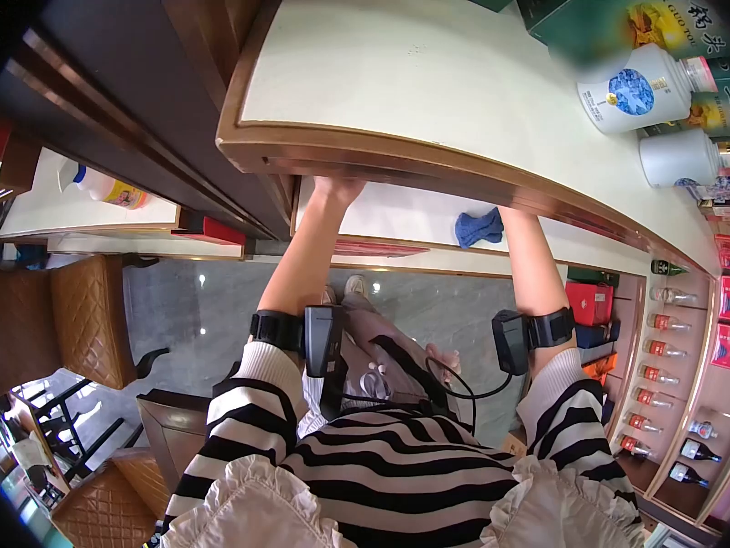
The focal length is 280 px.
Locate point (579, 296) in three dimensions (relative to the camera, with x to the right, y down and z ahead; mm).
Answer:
(1124, 117, 1149)

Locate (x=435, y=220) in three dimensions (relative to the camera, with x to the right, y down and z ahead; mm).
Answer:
(142, -109, 550)

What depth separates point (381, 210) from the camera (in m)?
0.534

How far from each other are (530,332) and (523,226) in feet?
0.361

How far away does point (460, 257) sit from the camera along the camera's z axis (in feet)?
3.605

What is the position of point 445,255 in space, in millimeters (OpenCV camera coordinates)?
(315, -73, 1073)

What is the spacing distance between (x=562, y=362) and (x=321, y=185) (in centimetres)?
34.5

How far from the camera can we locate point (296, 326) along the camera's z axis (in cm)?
26.6

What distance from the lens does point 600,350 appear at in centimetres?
106.5

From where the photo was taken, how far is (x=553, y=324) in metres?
0.235

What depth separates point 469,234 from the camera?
1.747 ft

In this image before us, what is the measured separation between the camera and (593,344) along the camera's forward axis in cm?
103.3

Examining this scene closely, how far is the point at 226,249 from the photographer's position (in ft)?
3.059

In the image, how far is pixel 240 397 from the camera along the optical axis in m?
0.199
